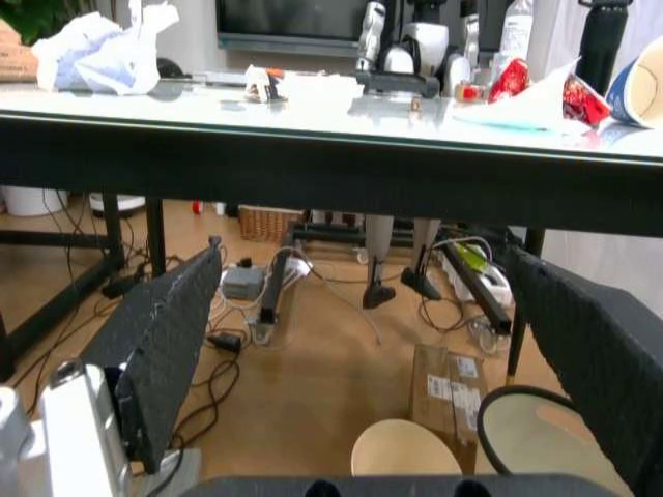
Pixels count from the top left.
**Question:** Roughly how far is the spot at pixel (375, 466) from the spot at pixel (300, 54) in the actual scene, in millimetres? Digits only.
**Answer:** 2087

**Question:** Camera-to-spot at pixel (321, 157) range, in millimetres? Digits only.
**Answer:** 239

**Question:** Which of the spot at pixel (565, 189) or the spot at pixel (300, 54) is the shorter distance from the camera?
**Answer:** spot at pixel (565, 189)

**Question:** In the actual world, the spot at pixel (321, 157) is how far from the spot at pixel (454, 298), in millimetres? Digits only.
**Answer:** 1699

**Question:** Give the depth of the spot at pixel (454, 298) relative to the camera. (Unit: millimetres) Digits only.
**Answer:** 1782

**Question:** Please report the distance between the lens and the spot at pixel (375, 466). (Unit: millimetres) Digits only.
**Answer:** 771

